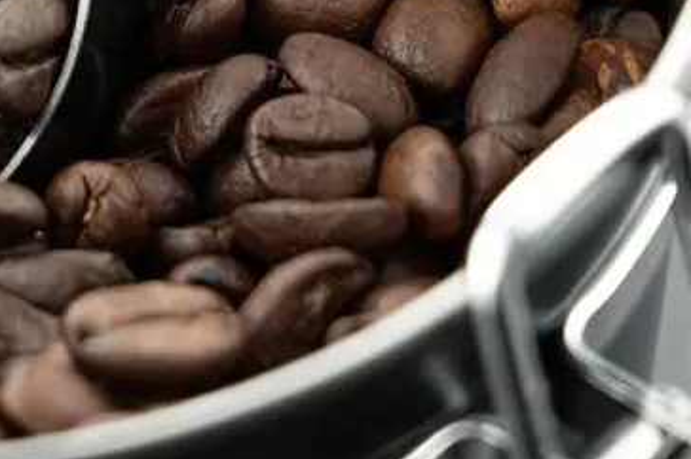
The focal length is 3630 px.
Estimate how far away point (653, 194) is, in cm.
22.6
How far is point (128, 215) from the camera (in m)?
0.246
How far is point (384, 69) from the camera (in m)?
0.256
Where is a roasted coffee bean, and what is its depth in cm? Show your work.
Location: (154, 336)
Edges: (63, 332), (247, 342)
Span in the image = sqrt((247 - 63)^2 + (342 - 332)^2) = 184 px
Physical span ≈ 1.2 cm
Depth = focal length * physical span / span in the image = 3630 * 1.2 / 184 = 23.7 cm
